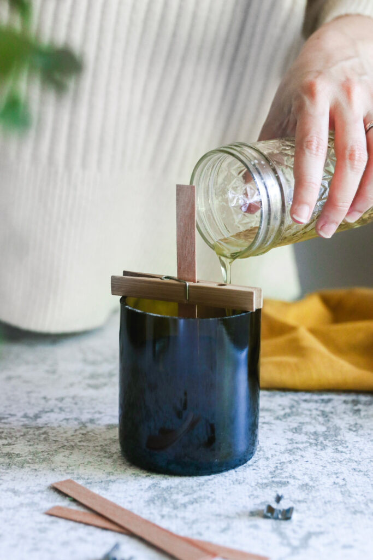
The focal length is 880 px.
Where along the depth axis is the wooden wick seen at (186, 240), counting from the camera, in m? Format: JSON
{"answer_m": 0.473}
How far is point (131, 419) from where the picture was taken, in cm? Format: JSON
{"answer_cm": 47.1}
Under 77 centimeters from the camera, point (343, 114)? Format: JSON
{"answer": true}
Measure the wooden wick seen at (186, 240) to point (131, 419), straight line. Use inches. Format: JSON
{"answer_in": 3.9}
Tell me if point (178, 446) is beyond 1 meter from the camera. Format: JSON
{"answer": false}
